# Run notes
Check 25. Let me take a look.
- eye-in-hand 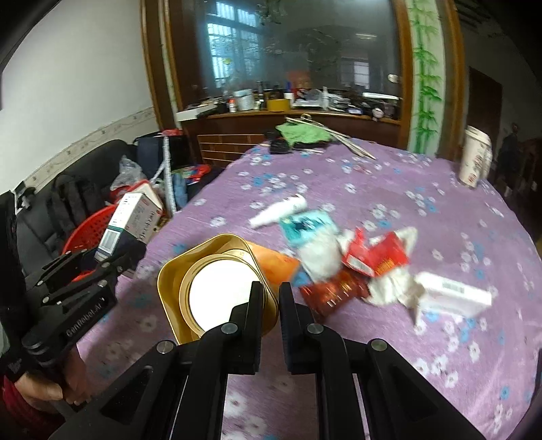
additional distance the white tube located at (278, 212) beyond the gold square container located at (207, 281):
197 millimeters
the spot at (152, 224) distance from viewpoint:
182 millimeters
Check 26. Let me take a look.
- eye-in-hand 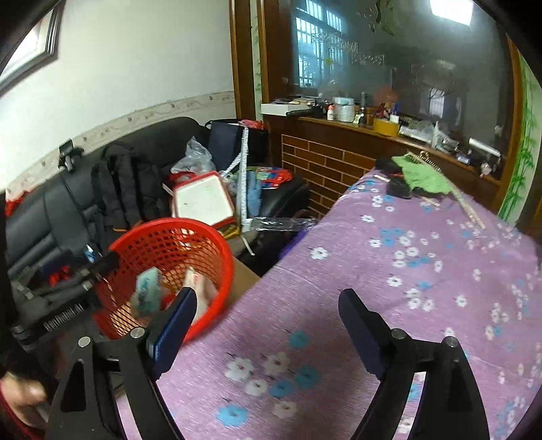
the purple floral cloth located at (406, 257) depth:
274 millimeters
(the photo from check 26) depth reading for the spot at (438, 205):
386 millimeters
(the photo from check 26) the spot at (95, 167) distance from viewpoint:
570 millimeters
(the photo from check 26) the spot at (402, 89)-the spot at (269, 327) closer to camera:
the spot at (269, 327)
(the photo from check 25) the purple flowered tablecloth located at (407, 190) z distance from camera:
385 millimeters
